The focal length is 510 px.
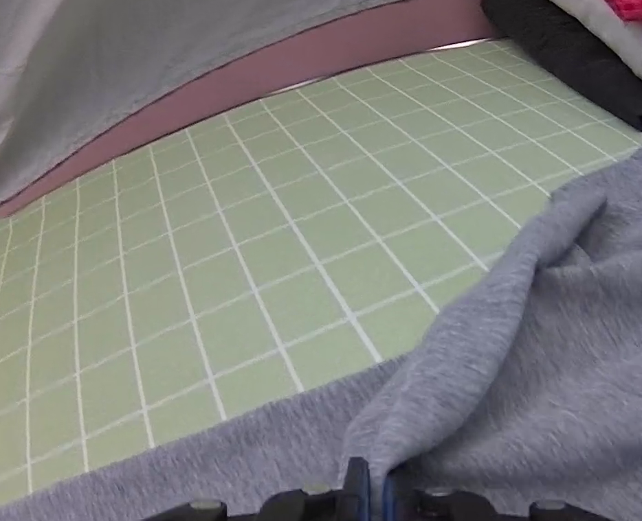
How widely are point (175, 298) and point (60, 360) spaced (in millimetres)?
85

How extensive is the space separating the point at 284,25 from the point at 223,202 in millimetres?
244

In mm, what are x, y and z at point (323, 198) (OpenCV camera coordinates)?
(1, -43, 353)

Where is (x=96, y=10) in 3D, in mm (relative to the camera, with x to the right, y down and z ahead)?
(-218, -246, 417)

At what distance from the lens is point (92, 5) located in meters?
0.411

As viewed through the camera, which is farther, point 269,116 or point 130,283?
point 269,116

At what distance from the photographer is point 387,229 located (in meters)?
0.314

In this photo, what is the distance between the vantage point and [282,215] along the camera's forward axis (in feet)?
1.139

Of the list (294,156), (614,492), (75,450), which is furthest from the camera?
(294,156)

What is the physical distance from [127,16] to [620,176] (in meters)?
0.453

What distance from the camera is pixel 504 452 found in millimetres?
143

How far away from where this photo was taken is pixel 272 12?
1.621ft

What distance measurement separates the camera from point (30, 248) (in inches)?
15.77

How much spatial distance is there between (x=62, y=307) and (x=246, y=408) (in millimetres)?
176

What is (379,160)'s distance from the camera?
378mm

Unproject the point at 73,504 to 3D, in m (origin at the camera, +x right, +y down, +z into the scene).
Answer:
(-0.119, 0.107, 0.198)

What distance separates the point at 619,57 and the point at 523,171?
20.6cm

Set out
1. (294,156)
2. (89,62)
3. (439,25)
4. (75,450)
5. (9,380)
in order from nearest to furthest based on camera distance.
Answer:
1. (75,450)
2. (9,380)
3. (294,156)
4. (89,62)
5. (439,25)

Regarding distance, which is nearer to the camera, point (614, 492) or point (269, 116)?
point (614, 492)

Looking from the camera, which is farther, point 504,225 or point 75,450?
point 504,225

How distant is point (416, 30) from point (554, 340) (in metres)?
0.475

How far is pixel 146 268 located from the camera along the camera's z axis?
335 millimetres

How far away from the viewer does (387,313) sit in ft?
0.862
